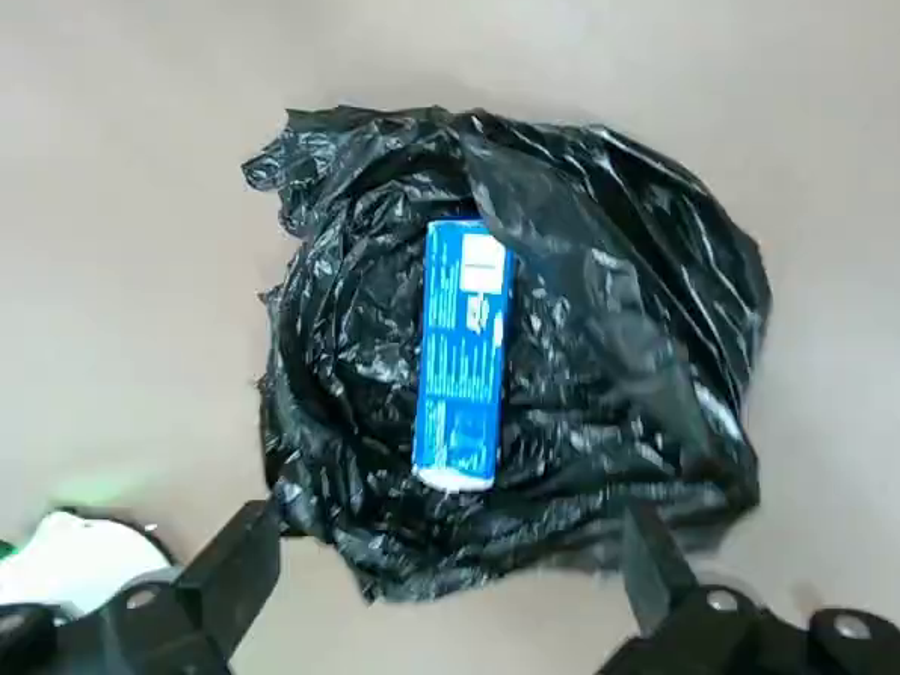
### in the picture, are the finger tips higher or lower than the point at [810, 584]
higher

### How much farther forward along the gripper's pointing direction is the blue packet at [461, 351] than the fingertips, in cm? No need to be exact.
23

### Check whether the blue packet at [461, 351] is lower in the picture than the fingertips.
no

